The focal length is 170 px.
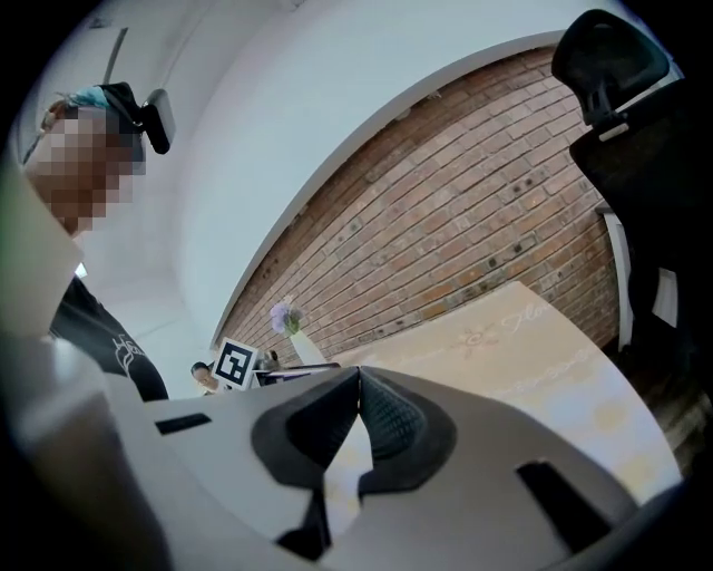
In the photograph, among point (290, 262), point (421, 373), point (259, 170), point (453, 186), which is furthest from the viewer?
point (290, 262)

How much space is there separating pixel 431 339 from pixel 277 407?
18.50 inches

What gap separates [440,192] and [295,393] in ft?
2.266

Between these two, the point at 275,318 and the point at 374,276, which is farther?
the point at 374,276

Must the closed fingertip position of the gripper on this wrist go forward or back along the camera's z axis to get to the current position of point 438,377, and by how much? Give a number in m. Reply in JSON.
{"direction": "forward", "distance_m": 0.192}

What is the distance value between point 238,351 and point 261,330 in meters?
1.340

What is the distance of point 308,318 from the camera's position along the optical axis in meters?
1.014

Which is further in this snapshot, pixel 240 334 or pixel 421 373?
pixel 240 334

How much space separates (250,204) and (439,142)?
93.9 centimetres

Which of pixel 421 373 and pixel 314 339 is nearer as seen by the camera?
pixel 421 373

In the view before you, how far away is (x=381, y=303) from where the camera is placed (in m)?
0.765

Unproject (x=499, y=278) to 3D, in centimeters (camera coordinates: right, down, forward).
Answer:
(52.9, -2.5, 52.2)

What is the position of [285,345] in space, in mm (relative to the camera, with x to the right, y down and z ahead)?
(-572, 476, 1229)

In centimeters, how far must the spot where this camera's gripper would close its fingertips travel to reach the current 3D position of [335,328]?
85.7

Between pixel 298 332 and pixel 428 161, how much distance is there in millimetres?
803

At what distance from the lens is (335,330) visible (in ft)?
3.075

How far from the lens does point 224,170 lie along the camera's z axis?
80.5cm

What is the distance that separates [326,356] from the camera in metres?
1.042

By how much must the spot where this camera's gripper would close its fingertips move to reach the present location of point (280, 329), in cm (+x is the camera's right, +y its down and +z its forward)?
(-27.3, 10.7, 45.6)

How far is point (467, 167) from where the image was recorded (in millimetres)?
467

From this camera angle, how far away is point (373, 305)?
2.575ft

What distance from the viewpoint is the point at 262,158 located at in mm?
656

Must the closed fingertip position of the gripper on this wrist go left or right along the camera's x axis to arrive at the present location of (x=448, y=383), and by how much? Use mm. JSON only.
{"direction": "right", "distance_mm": 177}

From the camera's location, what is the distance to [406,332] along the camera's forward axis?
585mm

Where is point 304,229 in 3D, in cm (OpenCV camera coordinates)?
(-27.8, -29.0, 83.0)

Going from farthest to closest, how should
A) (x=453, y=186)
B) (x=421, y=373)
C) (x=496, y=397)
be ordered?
(x=453, y=186), (x=421, y=373), (x=496, y=397)

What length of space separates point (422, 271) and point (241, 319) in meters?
1.703
